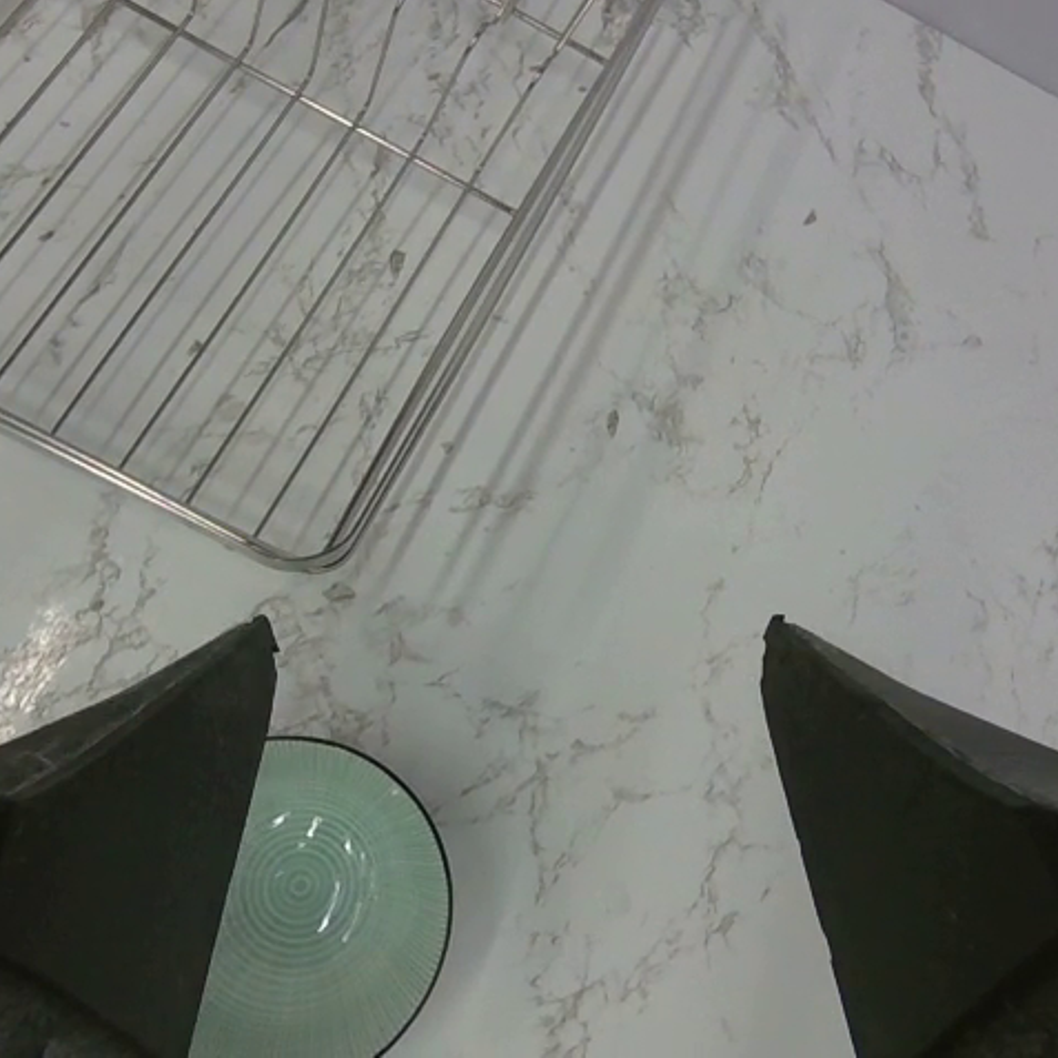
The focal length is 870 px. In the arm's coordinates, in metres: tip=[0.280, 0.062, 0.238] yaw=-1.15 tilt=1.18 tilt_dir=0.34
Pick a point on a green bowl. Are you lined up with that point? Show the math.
Green bowl: at (336, 926)
Going straight down, the gripper lands at: (412, 738)
Gap right in the image ≈ -0.027 m
Gap up in the image ≈ -0.069 m
Image right, in the arm's axes = (cos(yaw), sin(yaw)) = (cos(-1.15), sin(-1.15)) = (0.408, -0.913)
Image up, in the arm's axes = (-sin(yaw), cos(yaw)) = (0.913, 0.408)
Move = gap right × image right + gap up × image up = -0.027 × (0.408, -0.913) + (-0.069) × (0.913, 0.408) = (-0.074, -0.004) m
Target = tip + move = (0.280, 0.062) + (-0.074, -0.004) = (0.206, 0.058) m
Length of the move = √((-0.074)² + (-0.004)²) = 0.074 m
Lined up (within 0.02 m)? 0.074 ≥ 0.02, so no
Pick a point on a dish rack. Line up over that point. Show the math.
Dish rack: at (202, 238)
Going straight down, the gripper lands at: (412, 738)
Gap right in the image ≈ -0.105 m
Gap up in the image ≈ 0.222 m
Image right, in the arm's axes = (cos(yaw), sin(yaw)) = (cos(-1.15), sin(-1.15)) = (0.408, -0.913)
Image up, in the arm's axes = (-sin(yaw), cos(yaw)) = (0.913, 0.408)
Move = gap right × image right + gap up × image up = -0.105 × (0.408, -0.913) + 0.222 × (0.913, 0.408) = (0.160, 0.186) m
Target = tip + move = (0.280, 0.062) + (0.160, 0.186) = (0.440, 0.248) m
Length of the move = √(0.160² + 0.186²) = 0.245 m
Lined up to begin with (within 0.02 m)? 0.245 ≥ 0.02, so no
